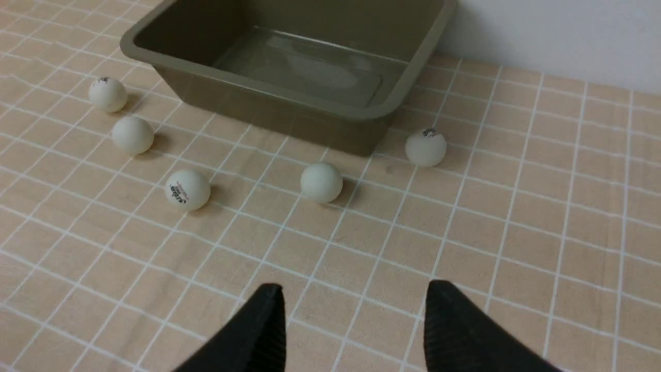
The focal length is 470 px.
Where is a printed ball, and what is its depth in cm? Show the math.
Location: (425, 148)
Opposite edges: (405, 147), (446, 147)
Size in pixels = 446 - 405 = 41 px
Physical size: about 3.9 cm
Depth = focal length * physical size / size in pixels = 470 * 3.9 / 41 = 44.7 cm
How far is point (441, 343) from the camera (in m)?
0.10
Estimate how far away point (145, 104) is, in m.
0.56
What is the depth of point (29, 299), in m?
0.41
